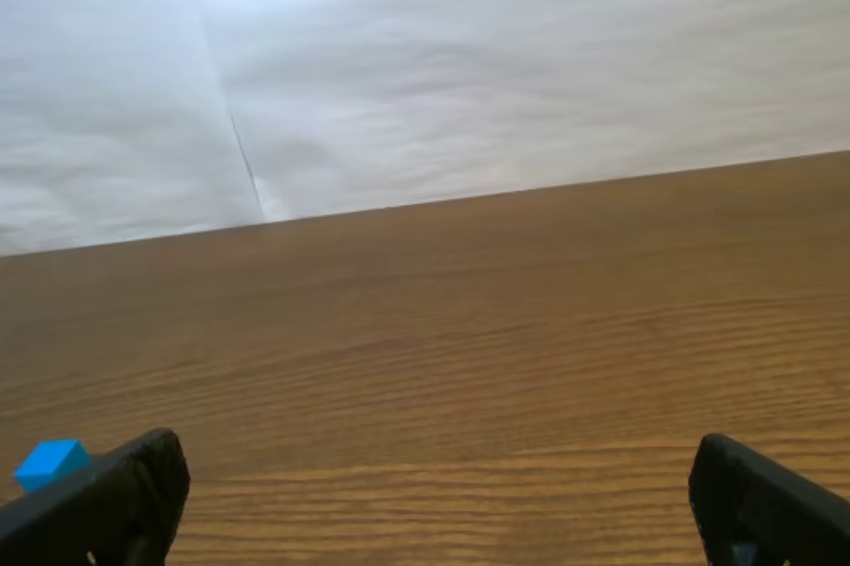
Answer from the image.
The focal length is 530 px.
Query: Along the line the hand is pointing, how far ahead of the fingertips does the small blue block lie? Report lengths in centimetres. Answer in a sentence.
Result: The remaining forward travel before the fingers are even with the small blue block is 15.7 centimetres.
Query: What two moves in the plane perpendicular to the gripper's axis would put the TCP in line with the small blue block? Report lengths in centimetres. Answer in a sentence.
Result: Aiming the tool tip at the small blue block without moving forward requires 23.3 centimetres to the left and 16.4 centimetres down.
